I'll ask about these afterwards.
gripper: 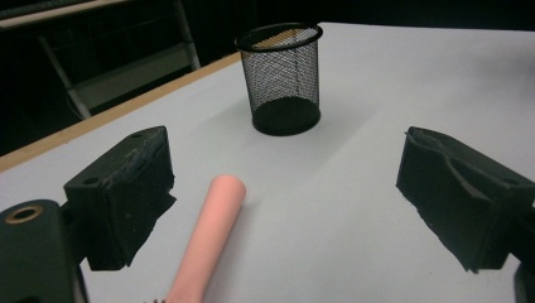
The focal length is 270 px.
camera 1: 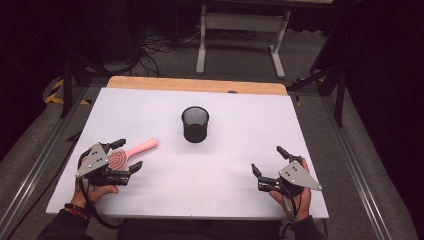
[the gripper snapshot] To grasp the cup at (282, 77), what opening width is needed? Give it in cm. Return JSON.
{"estimate_cm": 7.7}

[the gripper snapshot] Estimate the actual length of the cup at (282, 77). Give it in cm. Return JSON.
{"estimate_cm": 12.4}

